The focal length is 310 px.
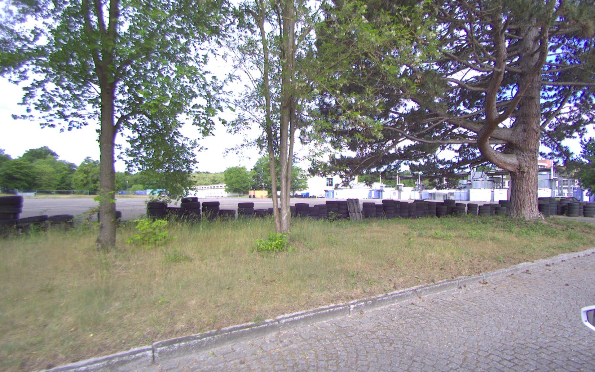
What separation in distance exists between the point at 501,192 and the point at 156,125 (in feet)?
260

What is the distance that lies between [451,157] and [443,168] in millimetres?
740

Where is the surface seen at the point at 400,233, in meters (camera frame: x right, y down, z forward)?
(2.71, 1.17, 8.19)

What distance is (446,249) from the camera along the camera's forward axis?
647 cm

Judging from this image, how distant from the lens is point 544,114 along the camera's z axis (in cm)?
1710

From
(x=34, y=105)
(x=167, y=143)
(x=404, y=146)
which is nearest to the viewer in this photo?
(x=34, y=105)

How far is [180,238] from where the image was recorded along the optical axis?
7685 mm

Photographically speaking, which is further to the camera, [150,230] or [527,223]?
[527,223]

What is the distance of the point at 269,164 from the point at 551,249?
24.8ft

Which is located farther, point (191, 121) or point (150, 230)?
point (150, 230)

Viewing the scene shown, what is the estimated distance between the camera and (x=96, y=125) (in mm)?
5929

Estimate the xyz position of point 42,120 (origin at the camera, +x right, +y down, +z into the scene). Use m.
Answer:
(-5.13, -1.30, 6.08)

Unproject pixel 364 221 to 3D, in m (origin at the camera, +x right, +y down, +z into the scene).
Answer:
(2.70, 1.32, 12.74)

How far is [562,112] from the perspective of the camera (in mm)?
17302

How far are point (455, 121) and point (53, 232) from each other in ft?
50.6

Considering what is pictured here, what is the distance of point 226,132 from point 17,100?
3.92 meters

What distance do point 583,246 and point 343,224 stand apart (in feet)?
22.3

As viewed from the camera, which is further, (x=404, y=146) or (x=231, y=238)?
(x=404, y=146)

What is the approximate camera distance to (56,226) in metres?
8.79

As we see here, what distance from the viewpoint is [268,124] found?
6874mm

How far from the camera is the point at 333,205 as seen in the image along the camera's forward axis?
14.6m

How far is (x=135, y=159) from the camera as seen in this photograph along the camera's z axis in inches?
277

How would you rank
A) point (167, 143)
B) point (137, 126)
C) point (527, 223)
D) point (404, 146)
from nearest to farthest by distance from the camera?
point (137, 126)
point (167, 143)
point (527, 223)
point (404, 146)
